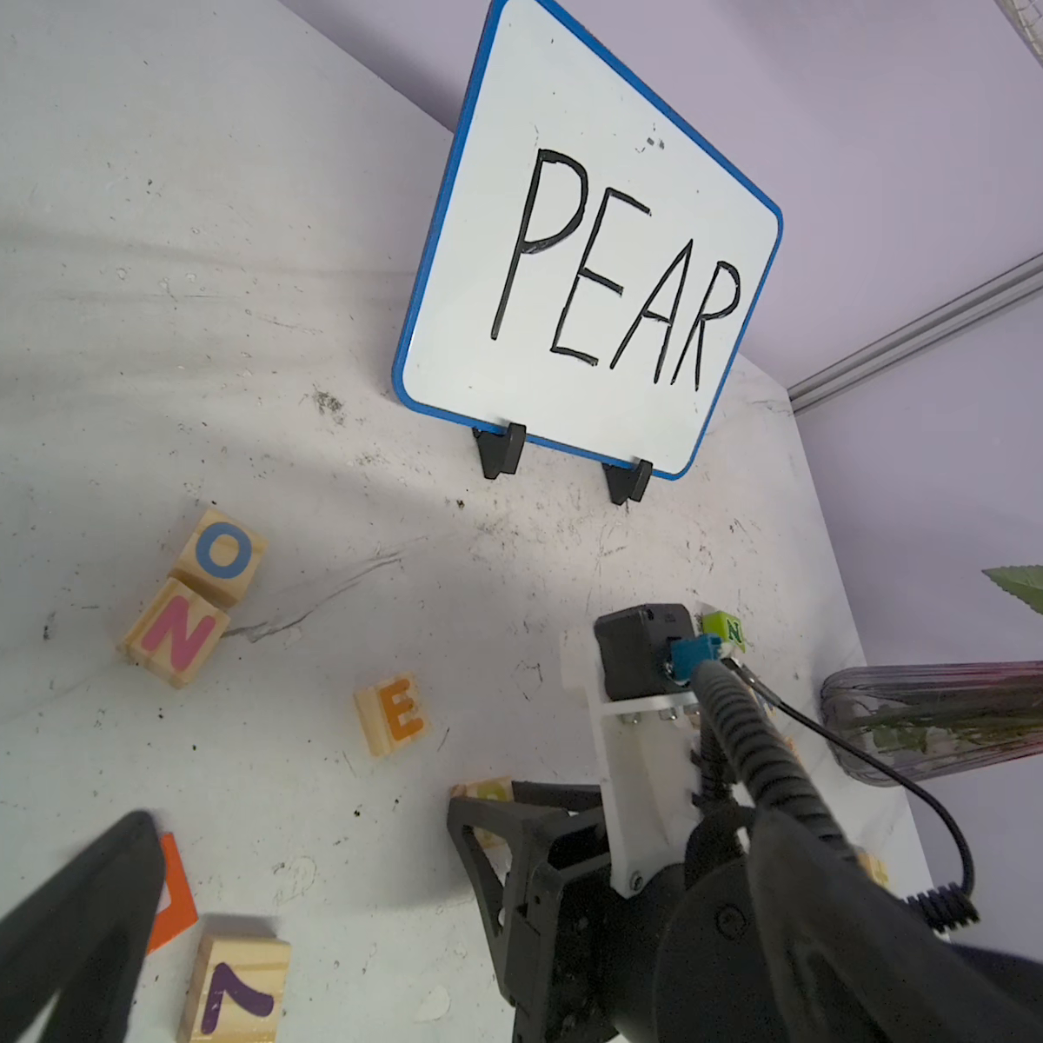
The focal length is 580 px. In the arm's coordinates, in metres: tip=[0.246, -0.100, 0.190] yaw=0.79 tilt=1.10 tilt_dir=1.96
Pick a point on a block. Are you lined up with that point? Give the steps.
Block: pixel (236, 990)
Going straight down, the gripper lands at: (180, 851)
Gap right in the image ≈ 0.024 m
Gap up in the image ≈ -0.041 m
Image right, in the arm's axes = (cos(yaw), sin(yaw)) = (cos(0.79), sin(0.79)) = (0.704, 0.710)
Image up, in the arm's axes = (-sin(yaw), cos(yaw)) = (-0.710, 0.704)
Move = gap right × image right + gap up × image up = 0.024 × (0.704, 0.710) + (-0.041) × (-0.710, 0.704) = (0.046, -0.012) m
New position = tip + move = (0.246, -0.100) + (0.046, -0.012) = (0.292, -0.112) m
Length of the move = √(0.046² + (-0.012)²) = 0.048 m
Lined up (within 0.02 m)? 0.048 ≥ 0.02, so no
